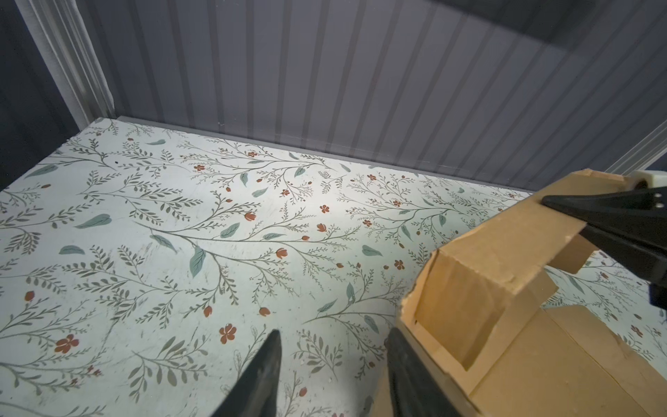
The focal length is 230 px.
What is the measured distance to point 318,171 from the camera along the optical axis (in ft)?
1.48

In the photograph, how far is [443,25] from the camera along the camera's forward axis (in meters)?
0.39

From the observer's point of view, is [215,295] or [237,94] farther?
[237,94]

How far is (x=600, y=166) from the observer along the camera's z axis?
2.049ft

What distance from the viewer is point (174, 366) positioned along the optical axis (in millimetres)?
208

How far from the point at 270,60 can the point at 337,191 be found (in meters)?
0.24

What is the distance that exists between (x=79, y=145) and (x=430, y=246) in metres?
0.56

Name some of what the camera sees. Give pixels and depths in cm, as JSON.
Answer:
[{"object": "grey back wall", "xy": [361, 90], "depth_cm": 45.6}]

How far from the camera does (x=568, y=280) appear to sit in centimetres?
41.4

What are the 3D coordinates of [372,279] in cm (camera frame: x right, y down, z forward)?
(5.2, 9.0, 31.9)

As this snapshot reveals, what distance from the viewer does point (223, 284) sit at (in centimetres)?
26.7

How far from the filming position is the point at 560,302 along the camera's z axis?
1.229 ft

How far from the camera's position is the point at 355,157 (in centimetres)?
55.8

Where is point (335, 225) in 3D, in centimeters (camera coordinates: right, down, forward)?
(0.2, 2.5, 36.9)

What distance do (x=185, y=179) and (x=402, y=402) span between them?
1.279 feet

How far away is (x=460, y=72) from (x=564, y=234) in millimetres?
383

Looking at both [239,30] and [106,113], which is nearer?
[239,30]

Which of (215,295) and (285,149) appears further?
(285,149)
